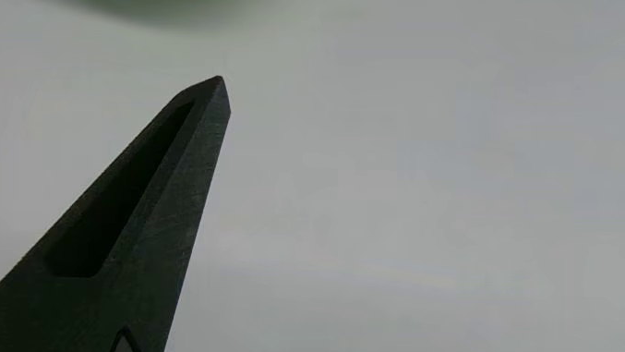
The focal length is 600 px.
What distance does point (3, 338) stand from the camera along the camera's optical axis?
2.86 inches

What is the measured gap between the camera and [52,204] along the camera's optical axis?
0.864 feet

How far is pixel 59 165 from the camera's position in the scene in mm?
268

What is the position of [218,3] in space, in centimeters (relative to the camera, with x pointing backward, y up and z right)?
(-31.6, 9.2, -5.0)

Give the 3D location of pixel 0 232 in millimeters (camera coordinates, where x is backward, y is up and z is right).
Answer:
(-254, -24, -132)

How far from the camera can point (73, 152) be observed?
27.1 cm

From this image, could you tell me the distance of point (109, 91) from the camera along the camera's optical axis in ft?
0.933

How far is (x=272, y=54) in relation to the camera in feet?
1.039

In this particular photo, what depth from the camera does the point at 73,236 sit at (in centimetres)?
8.8

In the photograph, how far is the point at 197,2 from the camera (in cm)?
31.3

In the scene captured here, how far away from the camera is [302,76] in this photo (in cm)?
31.8

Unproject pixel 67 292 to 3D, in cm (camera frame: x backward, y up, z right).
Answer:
(-7.9, -1.5, -3.2)
